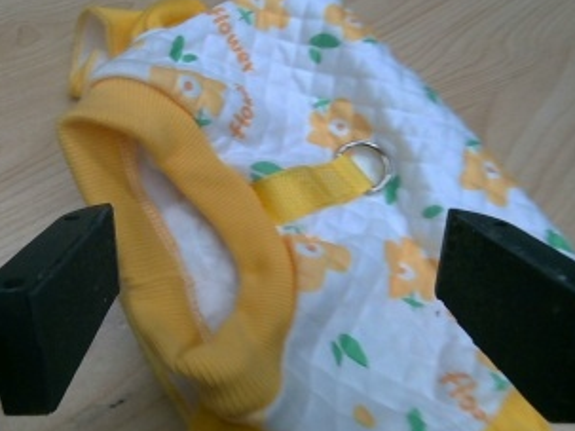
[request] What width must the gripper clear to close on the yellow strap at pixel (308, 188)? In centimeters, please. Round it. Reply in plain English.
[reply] That'd be about 2 cm.
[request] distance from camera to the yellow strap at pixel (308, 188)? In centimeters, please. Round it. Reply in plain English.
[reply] Maybe 16 cm.
